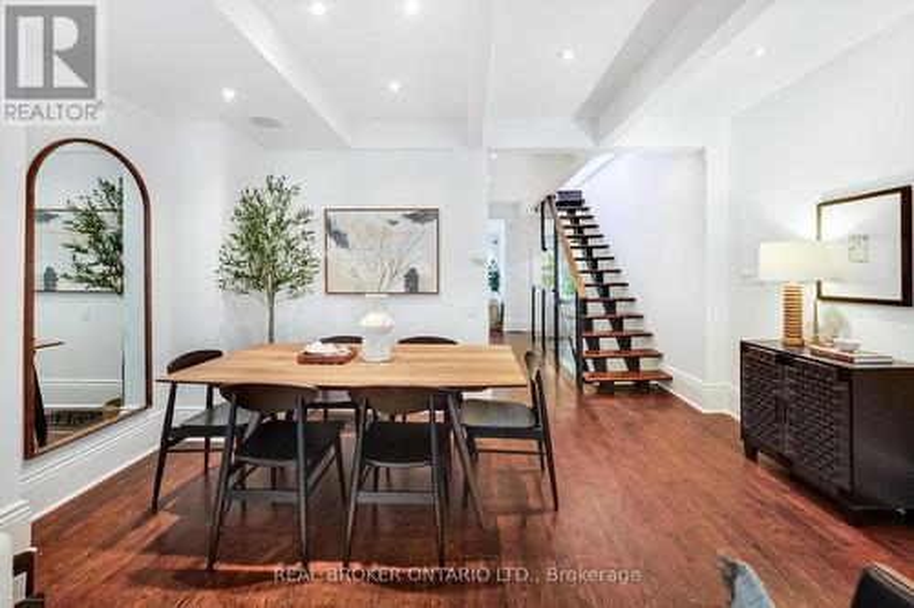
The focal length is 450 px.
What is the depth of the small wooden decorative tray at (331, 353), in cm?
264.2
